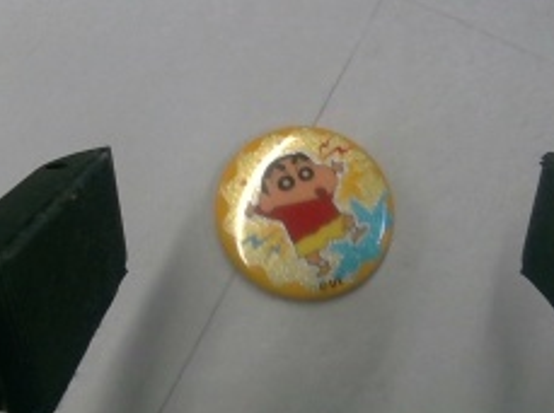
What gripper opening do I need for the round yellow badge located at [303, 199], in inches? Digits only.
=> 1.7
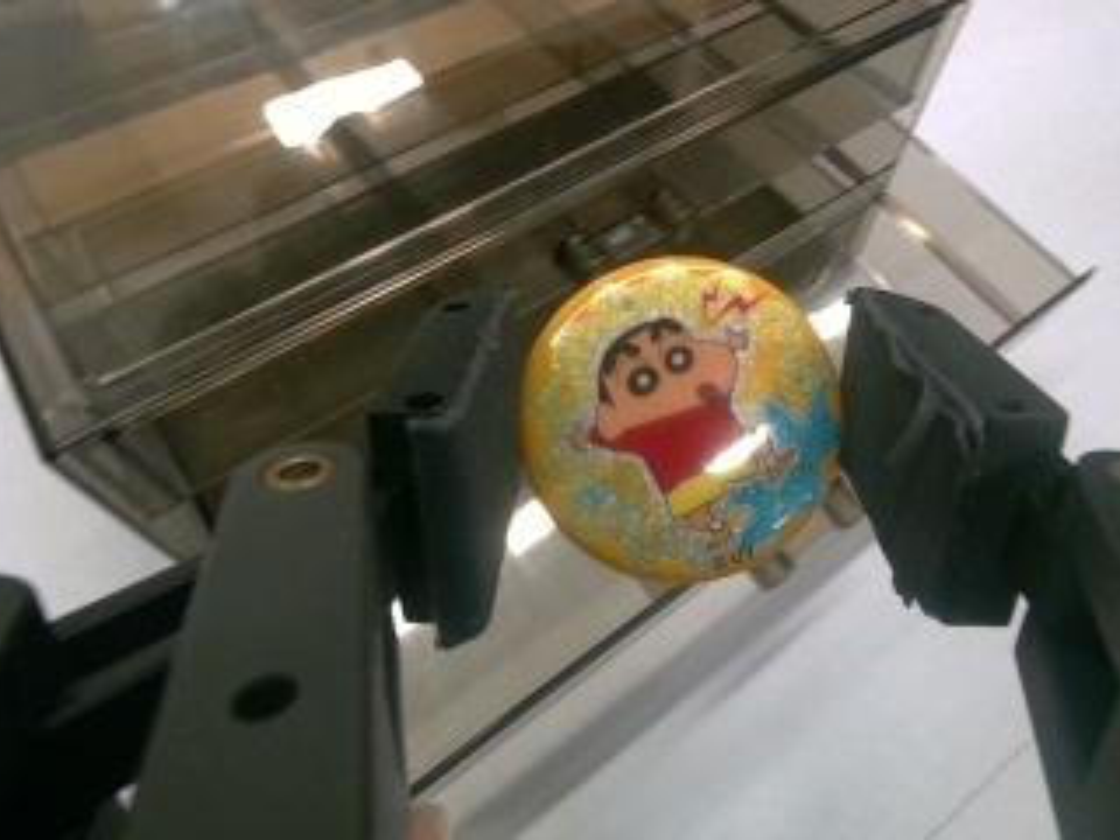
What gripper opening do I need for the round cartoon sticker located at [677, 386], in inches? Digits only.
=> 1.6
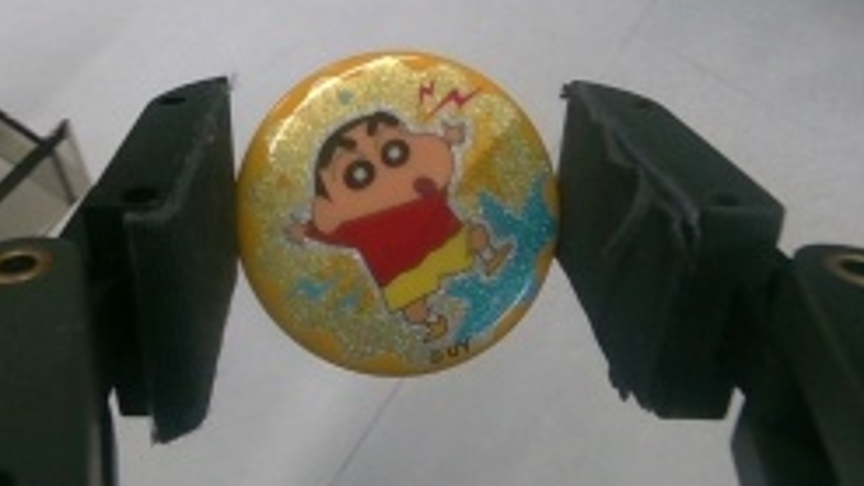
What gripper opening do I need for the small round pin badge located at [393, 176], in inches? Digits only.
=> 1.5
